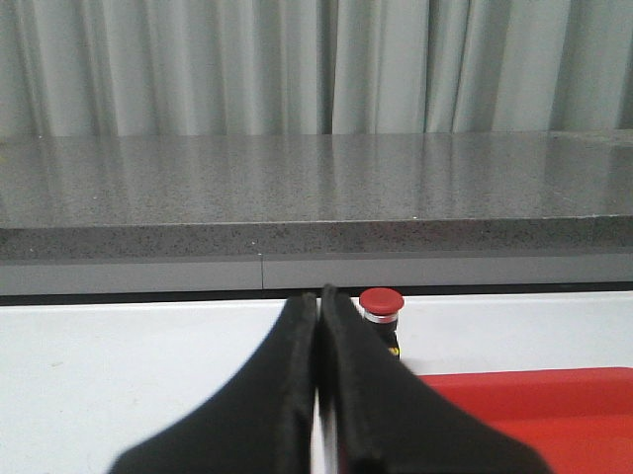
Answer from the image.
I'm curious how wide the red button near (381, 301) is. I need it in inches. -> 1.4 inches or so.
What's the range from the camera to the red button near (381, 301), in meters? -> It's about 0.413 meters away.
